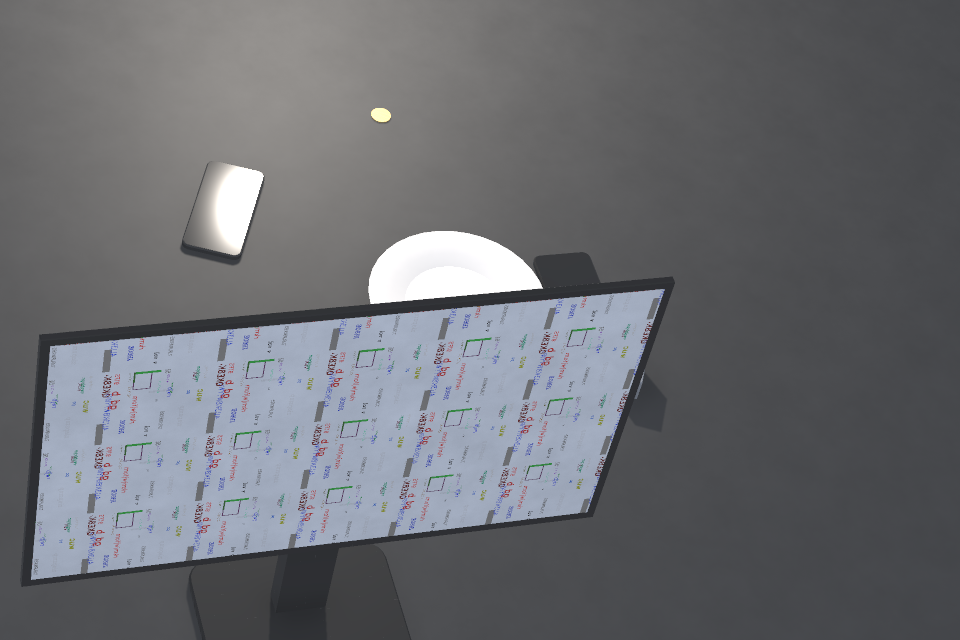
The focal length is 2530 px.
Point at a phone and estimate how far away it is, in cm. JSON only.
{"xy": [223, 210], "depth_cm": 307.9}
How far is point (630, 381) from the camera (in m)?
2.538
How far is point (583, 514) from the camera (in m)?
2.701
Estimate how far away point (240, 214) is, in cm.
308.0
